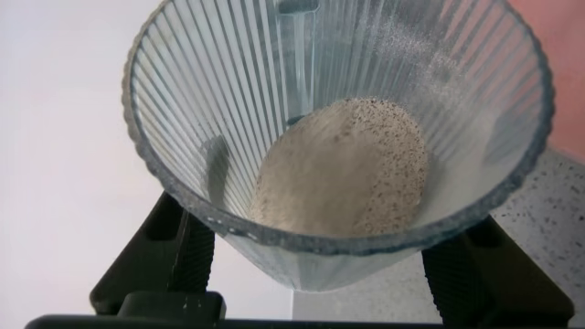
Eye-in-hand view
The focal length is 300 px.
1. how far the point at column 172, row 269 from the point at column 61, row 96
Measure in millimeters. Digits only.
478
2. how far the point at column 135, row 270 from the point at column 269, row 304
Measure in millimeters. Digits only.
812
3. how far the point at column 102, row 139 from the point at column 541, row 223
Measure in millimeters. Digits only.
528
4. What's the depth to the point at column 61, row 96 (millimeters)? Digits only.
424
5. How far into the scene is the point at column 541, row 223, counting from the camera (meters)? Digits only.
0.189
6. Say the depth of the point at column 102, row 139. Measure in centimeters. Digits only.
45.5
